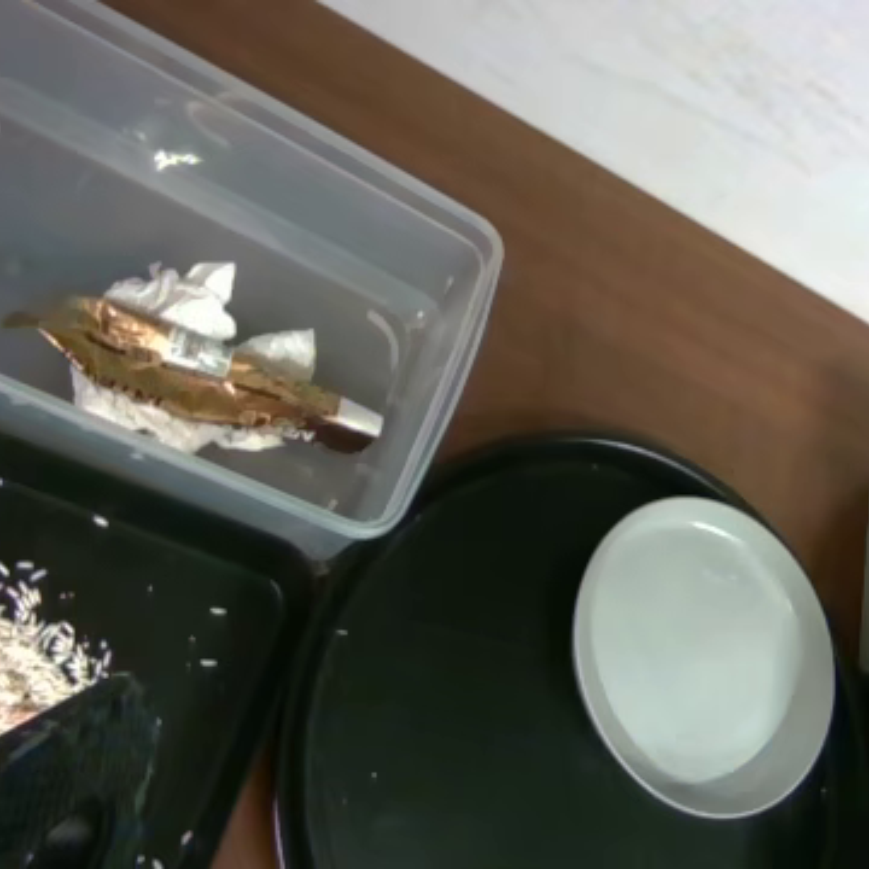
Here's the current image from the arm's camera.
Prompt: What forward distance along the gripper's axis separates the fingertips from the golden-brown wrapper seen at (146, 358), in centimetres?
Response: That'd be 27.3 cm.

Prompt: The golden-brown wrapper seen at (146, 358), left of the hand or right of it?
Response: The answer is left.

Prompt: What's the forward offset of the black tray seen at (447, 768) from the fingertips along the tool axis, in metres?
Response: Still 0.220 m.

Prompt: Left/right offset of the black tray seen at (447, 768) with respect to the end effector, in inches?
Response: 2.0 in to the left.

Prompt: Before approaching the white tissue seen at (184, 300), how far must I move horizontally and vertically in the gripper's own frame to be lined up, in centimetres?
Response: Move 17.6 cm to the left and 3.6 cm down.

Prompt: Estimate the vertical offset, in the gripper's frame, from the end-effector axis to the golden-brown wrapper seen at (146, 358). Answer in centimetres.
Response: Move 5.6 cm down.

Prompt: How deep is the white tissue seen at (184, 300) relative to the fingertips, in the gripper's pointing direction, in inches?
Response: Roughly 11.8 in ahead of the tips.

